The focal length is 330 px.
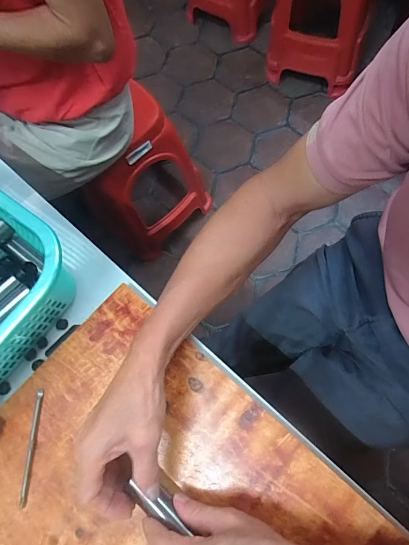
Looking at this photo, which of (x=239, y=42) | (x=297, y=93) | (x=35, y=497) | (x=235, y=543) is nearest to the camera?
(x=235, y=543)

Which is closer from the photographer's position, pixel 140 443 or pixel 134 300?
pixel 140 443

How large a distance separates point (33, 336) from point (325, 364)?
16.31 inches

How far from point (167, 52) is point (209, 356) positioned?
1.52 metres

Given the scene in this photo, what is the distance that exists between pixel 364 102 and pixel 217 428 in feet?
1.14

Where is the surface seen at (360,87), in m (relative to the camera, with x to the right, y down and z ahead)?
(0.135, -0.157, 0.277)

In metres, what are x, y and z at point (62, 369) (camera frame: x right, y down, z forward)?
(-0.161, 0.117, 0.411)

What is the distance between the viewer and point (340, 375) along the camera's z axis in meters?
0.48

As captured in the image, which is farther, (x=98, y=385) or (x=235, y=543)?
(x=98, y=385)

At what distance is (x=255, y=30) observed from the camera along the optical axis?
147.0 cm

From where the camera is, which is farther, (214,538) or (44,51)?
(44,51)

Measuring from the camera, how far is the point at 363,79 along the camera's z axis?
276 mm

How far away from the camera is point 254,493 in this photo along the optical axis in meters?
0.33

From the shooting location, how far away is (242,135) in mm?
1373

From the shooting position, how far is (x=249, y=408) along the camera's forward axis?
1.163 ft

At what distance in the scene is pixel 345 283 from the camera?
514 mm

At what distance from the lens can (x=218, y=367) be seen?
0.38 m

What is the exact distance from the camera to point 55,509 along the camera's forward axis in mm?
359

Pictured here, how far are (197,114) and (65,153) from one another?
0.82m

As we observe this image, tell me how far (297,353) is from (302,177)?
1.210 ft

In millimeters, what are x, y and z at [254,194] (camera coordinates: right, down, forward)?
(60, -85, 372)

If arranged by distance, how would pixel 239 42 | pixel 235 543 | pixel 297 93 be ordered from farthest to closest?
pixel 239 42 > pixel 297 93 > pixel 235 543

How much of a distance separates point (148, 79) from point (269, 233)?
4.526ft
